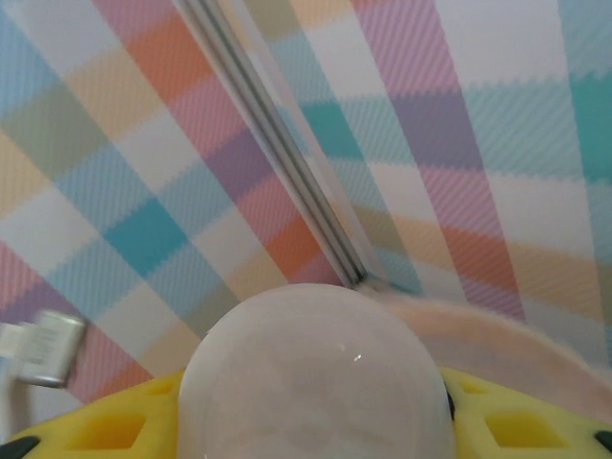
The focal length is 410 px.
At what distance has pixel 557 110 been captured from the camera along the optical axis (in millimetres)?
298

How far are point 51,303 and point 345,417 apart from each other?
1.877ft

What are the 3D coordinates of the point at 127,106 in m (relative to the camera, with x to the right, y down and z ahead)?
(-0.232, -0.159, 0.535)

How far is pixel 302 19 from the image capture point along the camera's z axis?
0.441 metres

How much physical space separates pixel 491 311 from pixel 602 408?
1.323 ft

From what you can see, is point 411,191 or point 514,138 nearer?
point 514,138

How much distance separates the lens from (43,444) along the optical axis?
0.200 feet

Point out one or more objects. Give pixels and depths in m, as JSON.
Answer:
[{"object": "whitish bottle", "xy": [313, 392], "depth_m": 0.074}]

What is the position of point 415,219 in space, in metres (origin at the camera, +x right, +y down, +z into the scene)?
(0.143, -0.013, 0.535)

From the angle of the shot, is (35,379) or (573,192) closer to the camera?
(35,379)

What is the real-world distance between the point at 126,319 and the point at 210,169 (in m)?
0.249

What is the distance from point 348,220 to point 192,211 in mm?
254

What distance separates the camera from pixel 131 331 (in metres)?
0.592

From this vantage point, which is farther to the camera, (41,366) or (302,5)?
(302,5)

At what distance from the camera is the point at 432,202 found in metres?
0.486

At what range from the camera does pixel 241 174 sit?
64.0 cm

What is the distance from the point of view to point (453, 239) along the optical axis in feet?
1.644

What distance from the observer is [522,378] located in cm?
20.2
